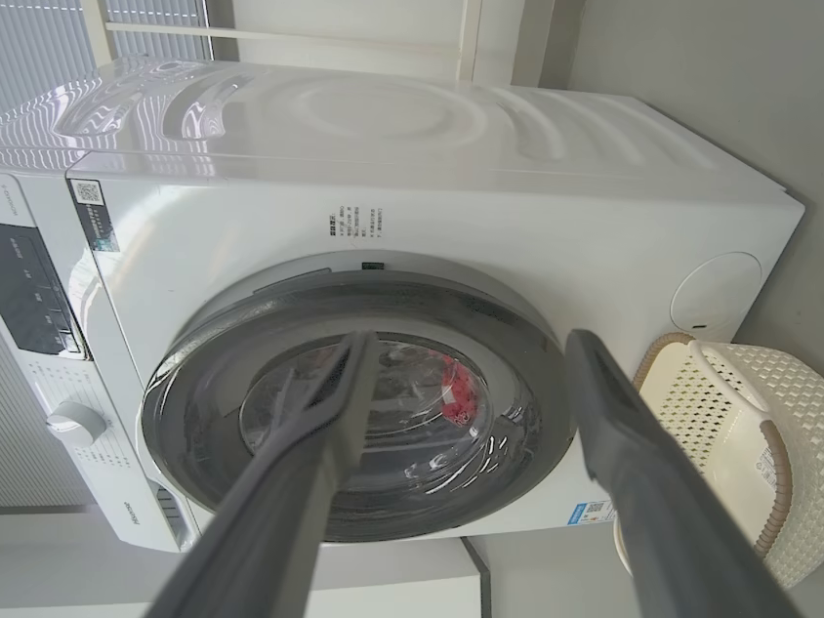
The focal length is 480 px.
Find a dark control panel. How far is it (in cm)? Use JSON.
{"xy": [18, 287], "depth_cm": 42.8}
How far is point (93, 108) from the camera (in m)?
0.490
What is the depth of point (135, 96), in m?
0.532
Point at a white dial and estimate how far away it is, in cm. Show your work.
Location: (70, 424)
Edges: (58, 405), (94, 441)
Size in the image = √((94 - 58)² + (441 - 405)²) = 51 px
Physical size ≈ 5.3 cm
Distance = focal length × physical size / size in the image = 480 × 5.3 / 51 = 49.9 cm
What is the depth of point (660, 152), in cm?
56.8
